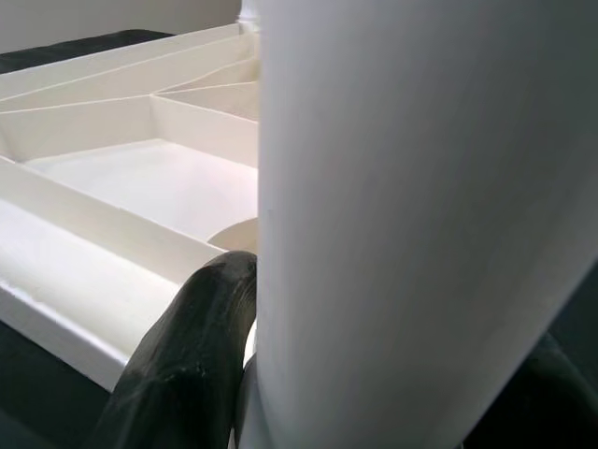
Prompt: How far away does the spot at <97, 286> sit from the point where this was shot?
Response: approx. 16 cm

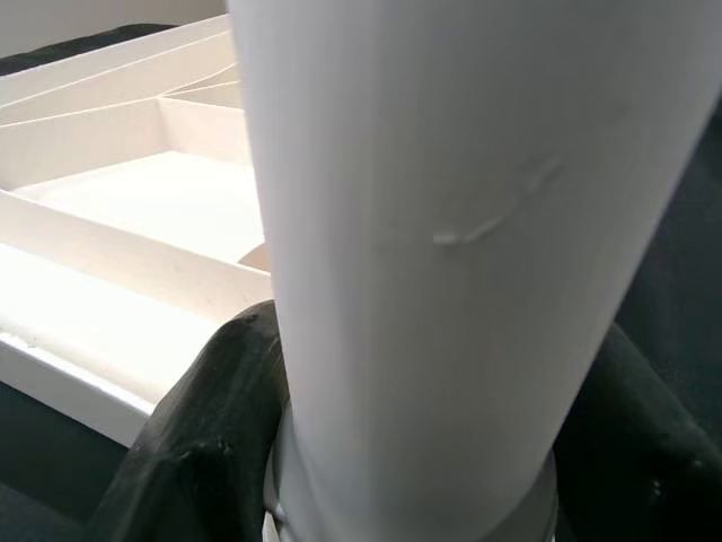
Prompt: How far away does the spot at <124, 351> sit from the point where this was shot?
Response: approx. 14 cm

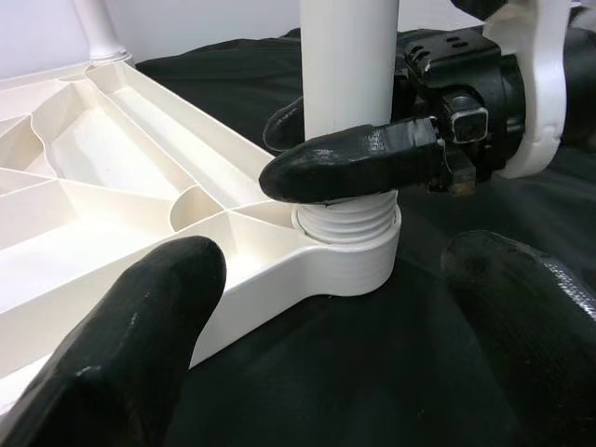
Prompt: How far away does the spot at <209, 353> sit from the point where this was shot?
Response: approx. 16 cm

